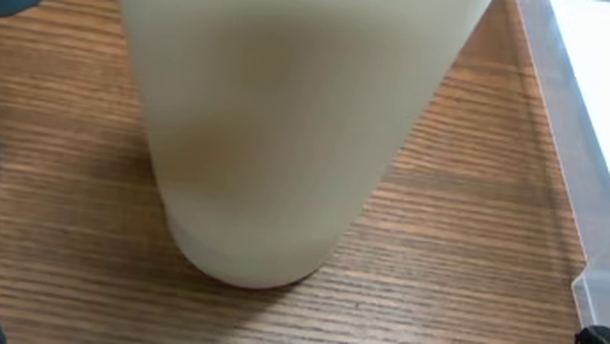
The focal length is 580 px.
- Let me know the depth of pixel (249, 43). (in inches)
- Depth: 3.8in.
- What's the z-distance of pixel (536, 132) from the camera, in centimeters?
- I'd estimate 27.1cm.
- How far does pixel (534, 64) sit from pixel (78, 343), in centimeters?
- It comes to 24.3cm.
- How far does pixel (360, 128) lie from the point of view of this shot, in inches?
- The camera is 4.7in from pixel (360, 128).
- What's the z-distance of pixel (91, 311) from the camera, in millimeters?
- The camera is 196mm from pixel (91, 311).
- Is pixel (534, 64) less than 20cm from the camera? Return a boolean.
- false
